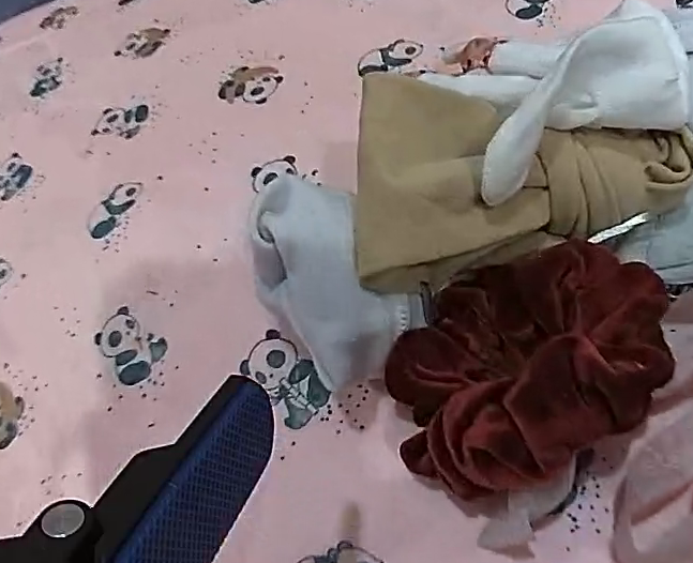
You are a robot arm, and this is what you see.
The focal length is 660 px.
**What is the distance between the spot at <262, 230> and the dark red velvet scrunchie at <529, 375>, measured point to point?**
8.8 cm

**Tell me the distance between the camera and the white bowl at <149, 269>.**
white bowl not visible

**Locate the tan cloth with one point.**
<465, 182>

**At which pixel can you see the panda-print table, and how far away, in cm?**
<101, 128>, 33.1 cm

